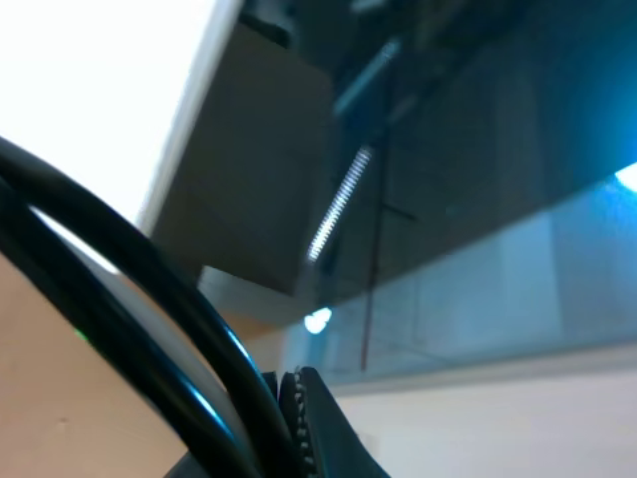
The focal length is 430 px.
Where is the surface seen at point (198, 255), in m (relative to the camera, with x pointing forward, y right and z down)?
(0.895, -0.255, 0.035)

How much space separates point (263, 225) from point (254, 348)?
0.285 metres

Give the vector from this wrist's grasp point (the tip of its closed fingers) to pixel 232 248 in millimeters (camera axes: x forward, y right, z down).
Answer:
(847, -181, -12)

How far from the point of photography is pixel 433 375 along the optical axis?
1109 millimetres

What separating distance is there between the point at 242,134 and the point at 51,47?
675 mm

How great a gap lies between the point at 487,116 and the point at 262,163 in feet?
2.617

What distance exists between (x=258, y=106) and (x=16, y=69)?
735mm

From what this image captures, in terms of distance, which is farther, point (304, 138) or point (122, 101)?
point (304, 138)

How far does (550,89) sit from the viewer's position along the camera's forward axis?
1234mm

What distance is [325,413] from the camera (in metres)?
0.073

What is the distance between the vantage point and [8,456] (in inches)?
27.28

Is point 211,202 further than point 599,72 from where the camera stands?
No

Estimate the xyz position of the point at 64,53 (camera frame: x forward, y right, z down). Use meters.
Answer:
(0.378, -0.236, -0.172)

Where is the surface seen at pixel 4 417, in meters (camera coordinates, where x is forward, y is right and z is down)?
(0.705, -0.553, 0.316)

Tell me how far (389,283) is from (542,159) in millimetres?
565

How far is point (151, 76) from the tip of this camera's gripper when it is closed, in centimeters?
38.4

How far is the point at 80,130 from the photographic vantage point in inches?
18.81

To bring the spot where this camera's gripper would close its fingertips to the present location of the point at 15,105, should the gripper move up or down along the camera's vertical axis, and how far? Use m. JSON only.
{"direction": "up", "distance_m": 0.183}

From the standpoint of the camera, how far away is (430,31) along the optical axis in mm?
1507

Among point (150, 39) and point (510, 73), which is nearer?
point (150, 39)

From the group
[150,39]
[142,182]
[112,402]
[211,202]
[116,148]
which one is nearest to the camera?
[150,39]

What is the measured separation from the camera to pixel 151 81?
1.319 feet

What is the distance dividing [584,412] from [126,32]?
0.761 m

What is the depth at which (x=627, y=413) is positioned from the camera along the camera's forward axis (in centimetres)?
59.7

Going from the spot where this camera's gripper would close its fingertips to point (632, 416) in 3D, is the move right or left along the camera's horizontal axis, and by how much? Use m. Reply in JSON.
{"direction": "right", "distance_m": 0.411}

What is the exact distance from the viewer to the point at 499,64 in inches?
55.92

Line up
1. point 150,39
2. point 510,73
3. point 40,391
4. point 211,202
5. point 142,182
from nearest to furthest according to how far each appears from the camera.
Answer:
point 150,39 → point 142,182 → point 40,391 → point 211,202 → point 510,73
